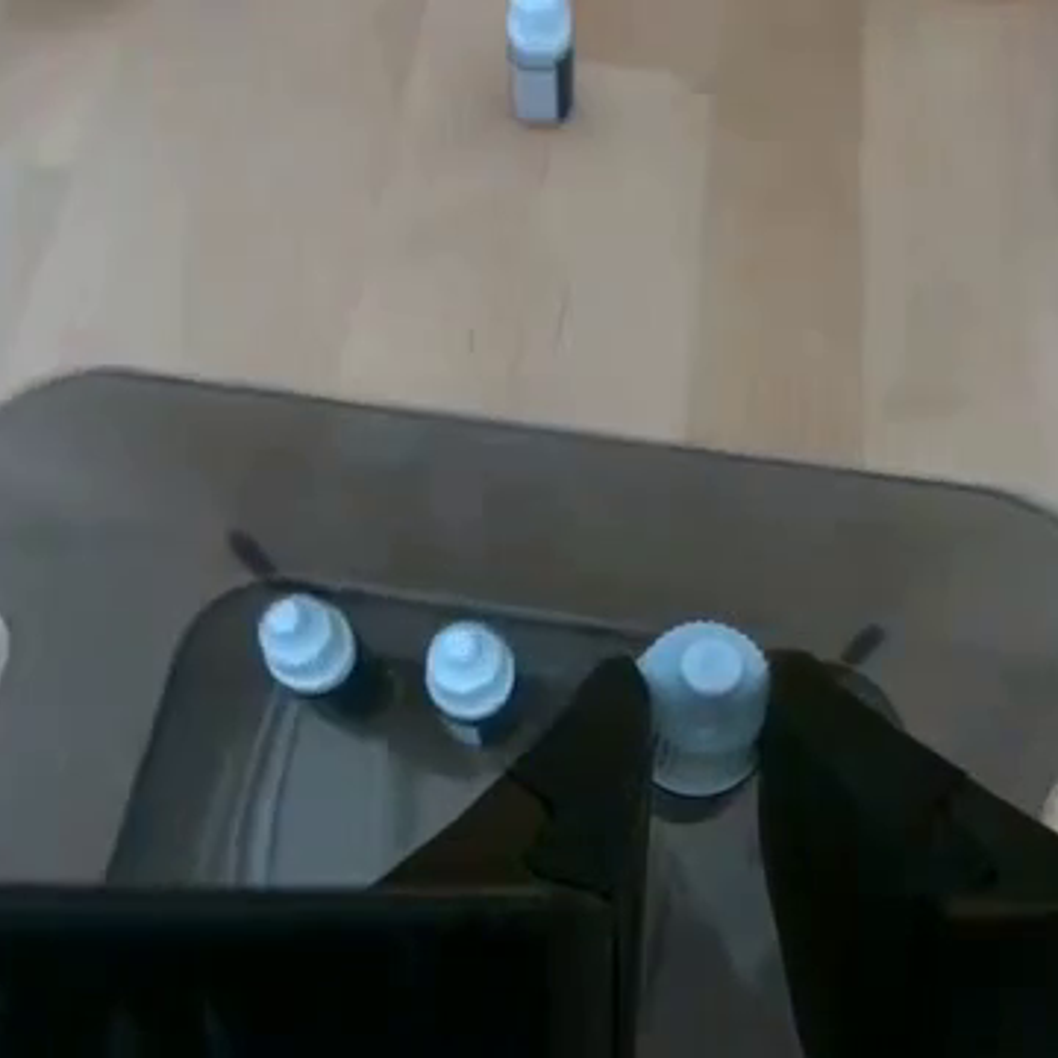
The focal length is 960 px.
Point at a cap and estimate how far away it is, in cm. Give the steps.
Position in the image: (304, 636)
Endpoints: (305, 595), (305, 692)
Apparent size = 692 - 595 = 97 px
Physical size ~ 2.0 cm
Depth = focal length * physical size / apparent size = 960 * 2.0 / 97 = 19.8 cm
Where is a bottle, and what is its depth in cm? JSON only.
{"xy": [703, 662], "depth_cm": 9.9}
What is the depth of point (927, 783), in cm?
7.3
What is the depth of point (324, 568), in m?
0.23
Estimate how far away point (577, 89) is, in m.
0.30
